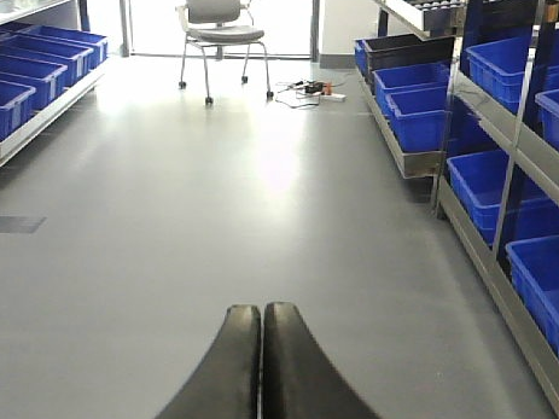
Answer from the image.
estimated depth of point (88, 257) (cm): 207.7
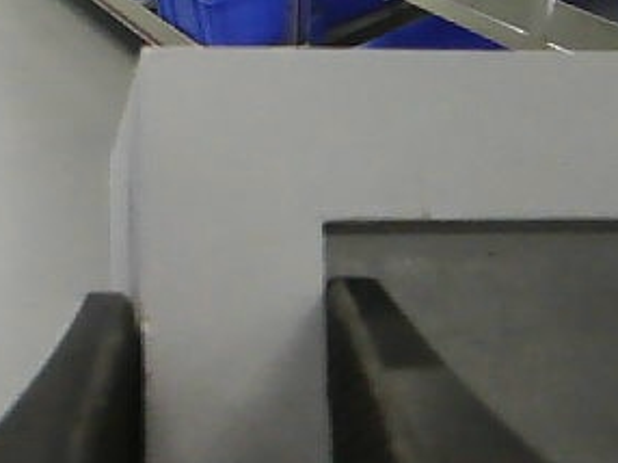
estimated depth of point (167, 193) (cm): 11.8
